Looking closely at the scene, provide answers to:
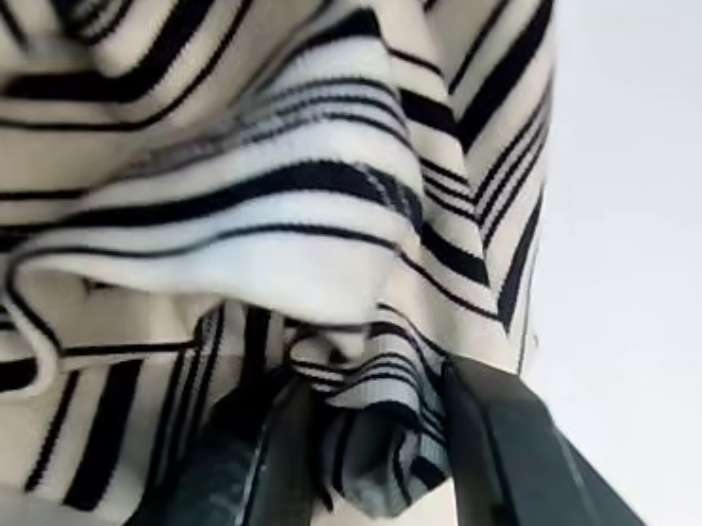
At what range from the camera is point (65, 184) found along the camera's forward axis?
7.6 cm

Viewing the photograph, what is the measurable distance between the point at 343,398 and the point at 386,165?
0.118 ft

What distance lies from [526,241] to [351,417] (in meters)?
0.049

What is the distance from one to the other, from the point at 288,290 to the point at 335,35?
0.031 meters

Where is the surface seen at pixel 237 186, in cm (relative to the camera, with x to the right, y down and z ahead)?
(-1.3, -0.9, 7.0)

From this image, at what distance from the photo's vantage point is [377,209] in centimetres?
7.0

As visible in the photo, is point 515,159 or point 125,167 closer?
point 125,167

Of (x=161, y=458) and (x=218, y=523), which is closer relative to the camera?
(x=218, y=523)

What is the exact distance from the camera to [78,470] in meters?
0.076

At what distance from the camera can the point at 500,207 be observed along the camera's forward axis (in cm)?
10.1

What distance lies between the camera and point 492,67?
90 mm

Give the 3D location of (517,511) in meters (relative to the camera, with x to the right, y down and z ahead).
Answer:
(0.017, 0.026, 0.056)

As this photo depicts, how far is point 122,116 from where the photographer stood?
0.244 feet

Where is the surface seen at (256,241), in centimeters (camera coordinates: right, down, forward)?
(-1.1, -0.2, 6.7)

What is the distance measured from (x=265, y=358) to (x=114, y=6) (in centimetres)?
4.8

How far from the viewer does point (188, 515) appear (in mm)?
59

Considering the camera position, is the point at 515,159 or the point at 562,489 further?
the point at 515,159

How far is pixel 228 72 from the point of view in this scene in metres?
0.075

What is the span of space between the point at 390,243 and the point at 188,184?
25 mm

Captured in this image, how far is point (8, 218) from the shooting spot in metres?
0.074
